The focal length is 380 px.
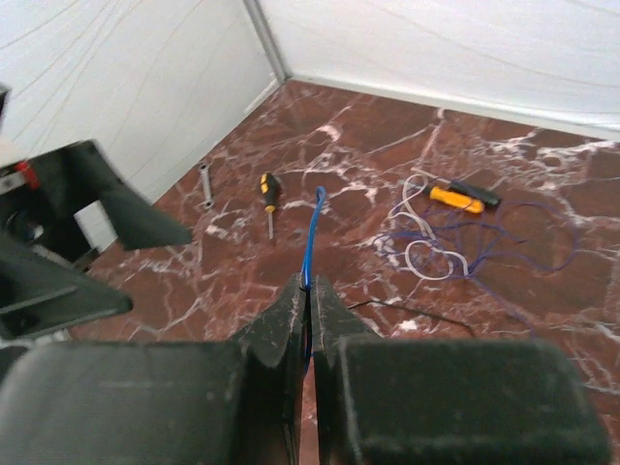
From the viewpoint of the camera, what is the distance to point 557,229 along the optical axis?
465 millimetres

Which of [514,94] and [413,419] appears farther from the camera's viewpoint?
[514,94]

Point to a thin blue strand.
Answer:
(312, 228)

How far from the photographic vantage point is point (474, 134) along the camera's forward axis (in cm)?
60.4

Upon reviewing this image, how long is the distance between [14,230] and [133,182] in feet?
1.832

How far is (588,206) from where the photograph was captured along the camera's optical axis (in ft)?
1.538

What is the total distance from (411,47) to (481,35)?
0.128 m

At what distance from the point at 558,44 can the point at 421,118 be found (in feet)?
0.727

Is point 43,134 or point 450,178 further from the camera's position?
point 43,134

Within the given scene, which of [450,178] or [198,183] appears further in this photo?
[198,183]

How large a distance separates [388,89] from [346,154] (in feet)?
0.606

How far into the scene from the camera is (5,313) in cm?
23.6

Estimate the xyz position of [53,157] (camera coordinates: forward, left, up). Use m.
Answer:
(0.296, 0.204, 0.061)

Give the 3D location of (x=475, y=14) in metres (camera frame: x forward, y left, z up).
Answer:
(0.534, -0.231, 0.315)

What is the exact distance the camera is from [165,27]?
721mm

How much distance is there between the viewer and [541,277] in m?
0.437

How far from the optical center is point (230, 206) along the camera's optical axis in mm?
695

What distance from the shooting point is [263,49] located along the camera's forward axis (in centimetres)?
89.0
